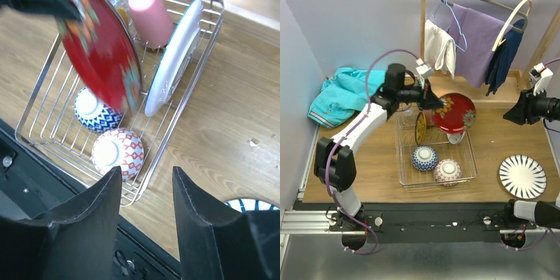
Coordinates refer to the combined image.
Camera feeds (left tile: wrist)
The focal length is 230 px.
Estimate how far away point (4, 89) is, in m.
0.662
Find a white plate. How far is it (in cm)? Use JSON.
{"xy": [172, 58], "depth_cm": 30.6}
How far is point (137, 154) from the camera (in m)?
0.466
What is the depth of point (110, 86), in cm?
29.5
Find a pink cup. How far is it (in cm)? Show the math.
Position in the image: (149, 20)
Edge pixels: (134, 27), (169, 14)
Apparent size = √((169 − 134)² + (27 − 14)²) = 37 px
True size ≈ 7.2 cm
Depth = focal length × true size ÷ apparent size = 230 × 7.2 ÷ 37 = 44.8 cm
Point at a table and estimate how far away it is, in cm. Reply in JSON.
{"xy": [248, 116], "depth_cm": 46.0}
